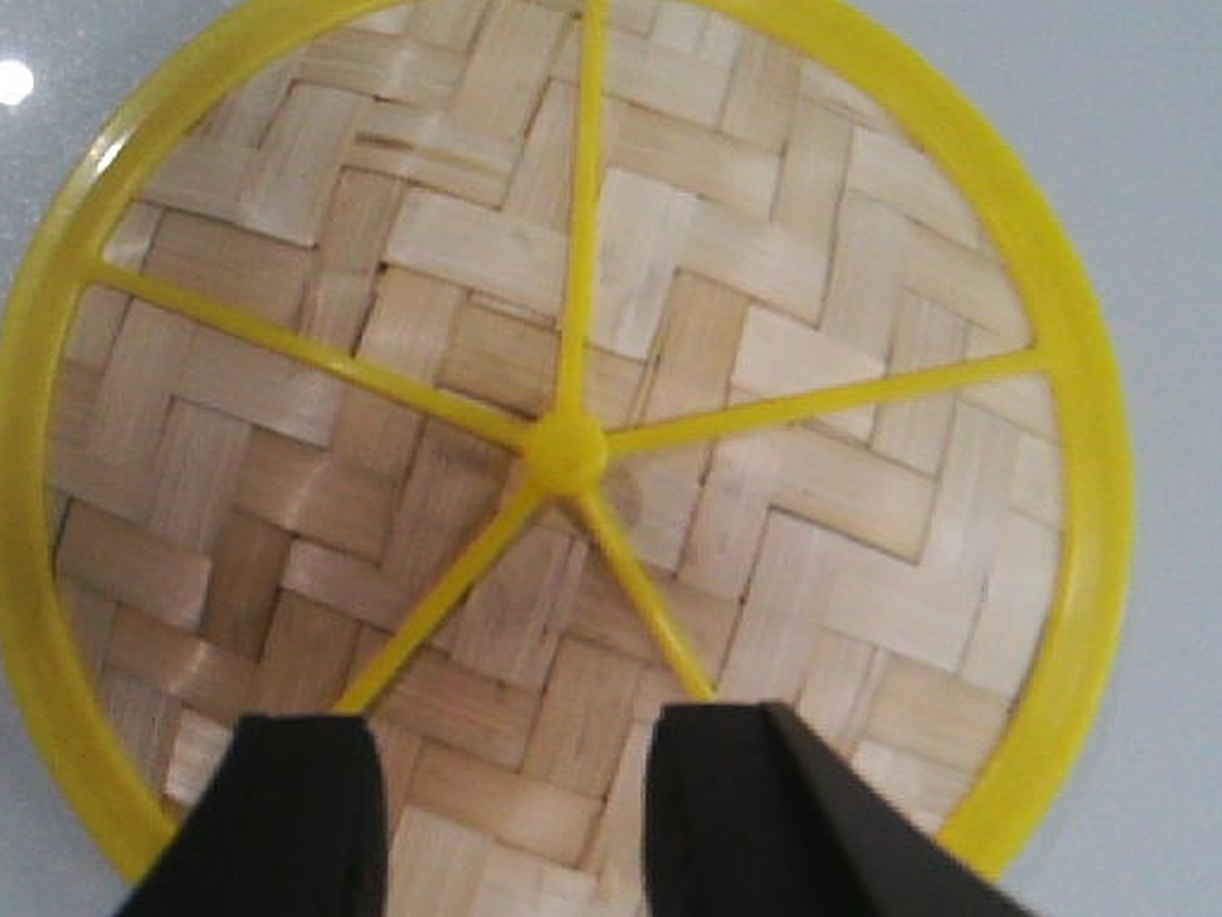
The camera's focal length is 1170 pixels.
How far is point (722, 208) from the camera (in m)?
0.22
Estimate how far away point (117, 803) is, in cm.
21.8
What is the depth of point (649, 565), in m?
0.21
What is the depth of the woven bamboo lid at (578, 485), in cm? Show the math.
Real span ≈ 19.5 cm
Edges: (44, 485), (1077, 485)
Span in the image = 1077 - 44 = 1033 px
Depth = focal length × real span / span in the image = 1170 × 19.5 / 1033 = 22.1 cm
